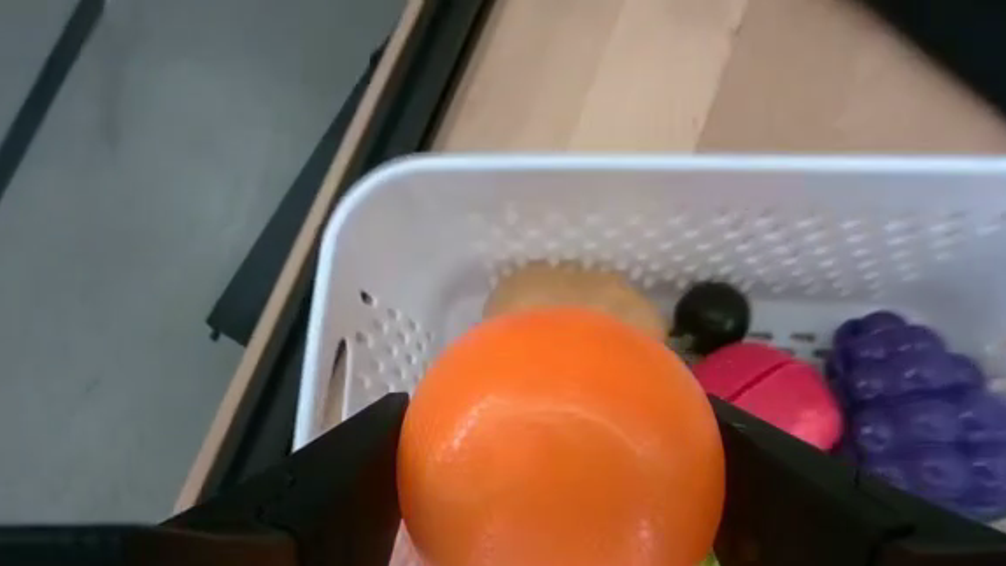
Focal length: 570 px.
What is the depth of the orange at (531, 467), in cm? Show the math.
Actual size ≈ 4.7 cm
Edge pixels: (398, 467), (722, 467)
Size in pixels = 722 - 398 = 324 px
Depth = focal length * actual size / size in pixels = 570 * 4.7 / 324 = 8.3 cm
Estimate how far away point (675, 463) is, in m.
0.076
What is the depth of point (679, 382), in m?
0.083
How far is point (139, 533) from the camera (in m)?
0.038
